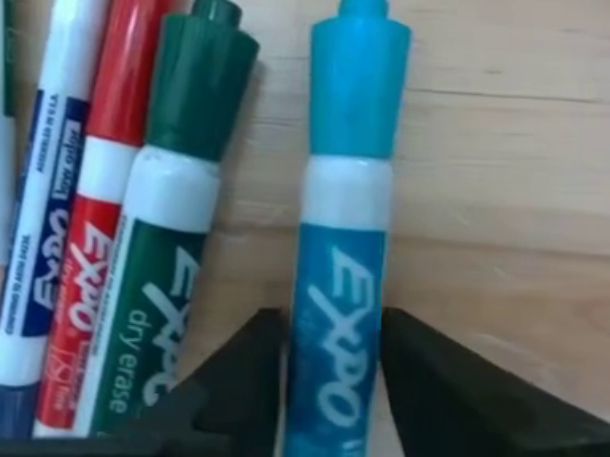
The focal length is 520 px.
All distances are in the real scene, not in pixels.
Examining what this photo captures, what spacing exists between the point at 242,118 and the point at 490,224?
0.181 ft

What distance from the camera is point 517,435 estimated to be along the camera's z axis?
58 millimetres

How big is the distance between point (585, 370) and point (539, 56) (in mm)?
66

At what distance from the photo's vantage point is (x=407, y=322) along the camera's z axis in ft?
0.320

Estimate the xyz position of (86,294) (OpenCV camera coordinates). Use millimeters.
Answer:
(-43, 13, 99)

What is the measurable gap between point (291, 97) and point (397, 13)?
0.087 feet

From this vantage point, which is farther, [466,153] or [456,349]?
[466,153]

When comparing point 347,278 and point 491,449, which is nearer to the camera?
point 491,449

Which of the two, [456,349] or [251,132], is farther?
[251,132]

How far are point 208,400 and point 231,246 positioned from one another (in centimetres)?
4.6

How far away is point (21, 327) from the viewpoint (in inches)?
3.95

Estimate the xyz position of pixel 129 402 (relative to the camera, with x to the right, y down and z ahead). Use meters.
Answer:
(-0.033, 0.033, 0.095)

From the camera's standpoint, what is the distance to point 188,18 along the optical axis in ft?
0.293

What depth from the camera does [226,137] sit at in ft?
0.315

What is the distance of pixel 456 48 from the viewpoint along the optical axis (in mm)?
104

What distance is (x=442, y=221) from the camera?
108 mm

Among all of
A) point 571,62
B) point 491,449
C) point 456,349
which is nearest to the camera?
point 491,449

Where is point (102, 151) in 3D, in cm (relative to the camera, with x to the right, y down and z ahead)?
(-3.8, -1.5, 9.6)

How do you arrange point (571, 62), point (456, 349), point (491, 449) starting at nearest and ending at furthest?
point (491, 449)
point (456, 349)
point (571, 62)

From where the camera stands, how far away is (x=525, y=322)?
0.110m

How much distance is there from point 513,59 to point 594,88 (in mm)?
17

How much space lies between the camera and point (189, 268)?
0.314 feet
